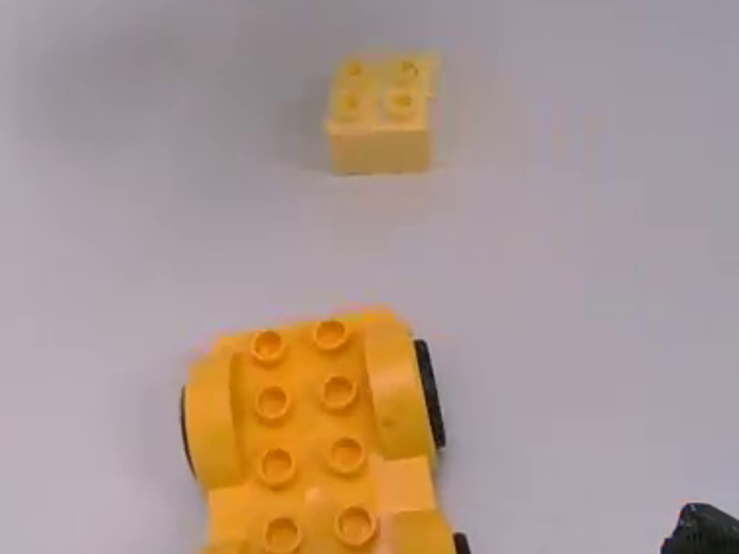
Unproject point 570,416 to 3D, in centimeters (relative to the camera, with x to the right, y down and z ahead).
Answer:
(4.9, 3.5, 19.8)

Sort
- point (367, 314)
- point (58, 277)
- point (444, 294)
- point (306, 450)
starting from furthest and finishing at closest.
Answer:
point (58, 277), point (444, 294), point (367, 314), point (306, 450)

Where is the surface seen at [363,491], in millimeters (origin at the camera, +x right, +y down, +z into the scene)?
(-2, 47, 171)

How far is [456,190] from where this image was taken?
9.66 inches

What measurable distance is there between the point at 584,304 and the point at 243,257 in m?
0.10

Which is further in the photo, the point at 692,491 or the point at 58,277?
the point at 58,277

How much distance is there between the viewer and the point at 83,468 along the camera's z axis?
20.5 centimetres

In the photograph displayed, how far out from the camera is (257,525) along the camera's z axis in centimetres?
16.9

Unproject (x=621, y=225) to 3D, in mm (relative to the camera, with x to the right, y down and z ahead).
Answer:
(72, -15, 230)

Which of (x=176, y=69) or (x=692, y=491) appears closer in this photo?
(x=692, y=491)

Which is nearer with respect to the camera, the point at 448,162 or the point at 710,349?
the point at 710,349

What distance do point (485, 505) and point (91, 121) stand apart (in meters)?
0.21

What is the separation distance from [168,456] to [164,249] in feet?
0.24

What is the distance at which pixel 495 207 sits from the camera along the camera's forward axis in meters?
0.24

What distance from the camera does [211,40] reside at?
311mm

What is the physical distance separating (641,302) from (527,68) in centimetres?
10.1

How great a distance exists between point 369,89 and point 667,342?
115 mm

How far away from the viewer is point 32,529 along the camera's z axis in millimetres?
196

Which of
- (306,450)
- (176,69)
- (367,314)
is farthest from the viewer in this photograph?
(176,69)

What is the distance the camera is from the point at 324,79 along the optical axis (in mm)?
286

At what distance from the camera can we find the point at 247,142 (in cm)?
27.2

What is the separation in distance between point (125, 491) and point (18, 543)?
3.1cm

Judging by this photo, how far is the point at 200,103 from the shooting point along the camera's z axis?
0.29m
